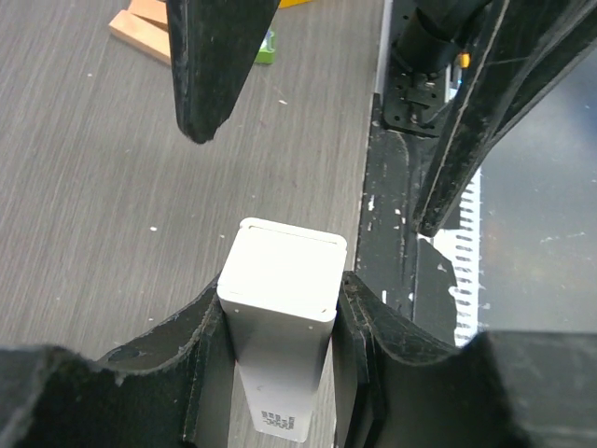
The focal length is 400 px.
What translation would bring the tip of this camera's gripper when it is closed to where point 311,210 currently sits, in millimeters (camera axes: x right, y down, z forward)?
(16, -32, 248)

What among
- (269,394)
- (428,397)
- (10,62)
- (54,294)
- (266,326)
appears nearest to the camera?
(428,397)

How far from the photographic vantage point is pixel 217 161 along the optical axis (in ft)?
1.297

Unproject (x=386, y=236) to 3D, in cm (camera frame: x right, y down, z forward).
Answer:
(8.8, 1.3, 40.2)

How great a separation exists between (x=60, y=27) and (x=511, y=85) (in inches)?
18.52

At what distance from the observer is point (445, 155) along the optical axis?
0.279ft

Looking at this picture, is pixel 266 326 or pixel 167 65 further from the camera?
pixel 167 65

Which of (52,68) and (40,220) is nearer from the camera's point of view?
(40,220)

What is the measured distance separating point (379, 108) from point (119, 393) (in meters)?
0.439

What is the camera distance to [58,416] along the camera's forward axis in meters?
0.034

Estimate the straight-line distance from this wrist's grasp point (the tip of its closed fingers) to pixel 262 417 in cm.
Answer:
6.4

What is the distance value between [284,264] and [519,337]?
0.070 meters

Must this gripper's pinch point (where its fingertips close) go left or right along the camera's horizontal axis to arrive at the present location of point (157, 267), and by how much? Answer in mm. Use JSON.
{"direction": "left", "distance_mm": 122}

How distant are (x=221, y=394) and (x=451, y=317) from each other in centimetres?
33.6

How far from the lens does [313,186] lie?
1.330 feet

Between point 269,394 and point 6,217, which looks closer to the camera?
point 269,394

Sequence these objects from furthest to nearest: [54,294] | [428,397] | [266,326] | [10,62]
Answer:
1. [10,62]
2. [54,294]
3. [266,326]
4. [428,397]

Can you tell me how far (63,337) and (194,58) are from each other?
1.022 feet

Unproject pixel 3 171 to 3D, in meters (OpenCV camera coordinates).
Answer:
(-0.265, -0.047, 0.358)

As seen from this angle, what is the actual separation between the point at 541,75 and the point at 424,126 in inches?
13.89

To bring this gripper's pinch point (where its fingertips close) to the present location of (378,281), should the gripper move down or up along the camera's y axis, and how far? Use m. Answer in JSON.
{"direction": "down", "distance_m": 0.036}

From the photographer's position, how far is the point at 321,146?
0.420 meters

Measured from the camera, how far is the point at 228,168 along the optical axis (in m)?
0.395

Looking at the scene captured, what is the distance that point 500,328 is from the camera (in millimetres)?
393

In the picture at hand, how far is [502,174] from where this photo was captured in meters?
0.445

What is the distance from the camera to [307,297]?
96 mm

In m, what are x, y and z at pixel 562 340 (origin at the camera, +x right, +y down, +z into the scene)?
(0.023, 0.010, 0.035)
